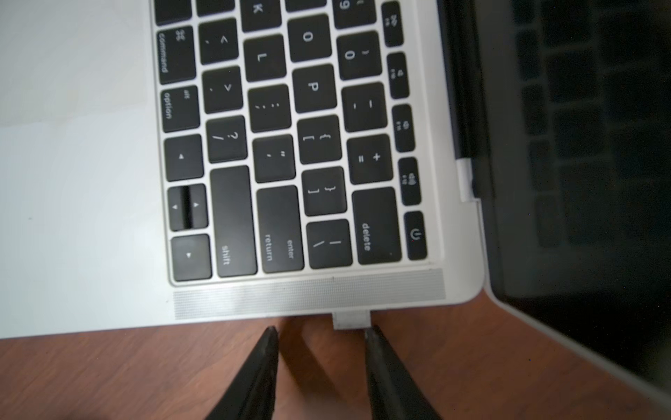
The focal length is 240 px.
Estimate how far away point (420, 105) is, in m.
0.09
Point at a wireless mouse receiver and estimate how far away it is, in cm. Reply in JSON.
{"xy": [352, 320], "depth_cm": 9.5}
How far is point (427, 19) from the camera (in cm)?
8.9
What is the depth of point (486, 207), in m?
0.09
